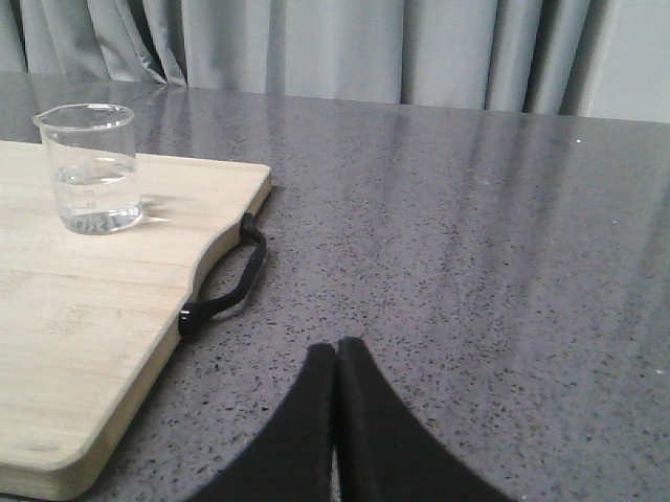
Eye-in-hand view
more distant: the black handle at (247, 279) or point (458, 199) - Point (458, 199).
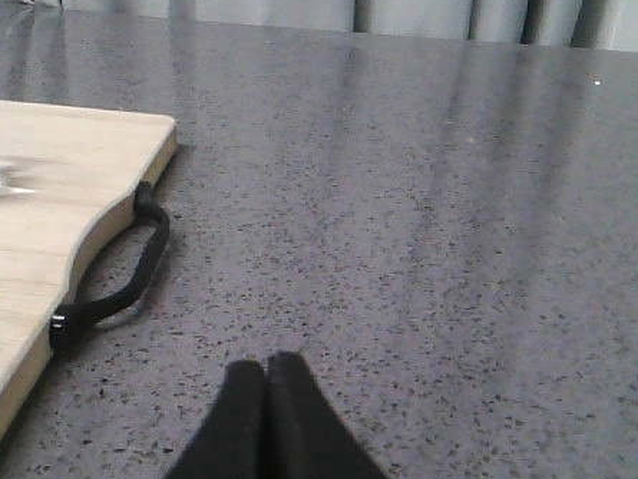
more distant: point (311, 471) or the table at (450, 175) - The table at (450, 175).
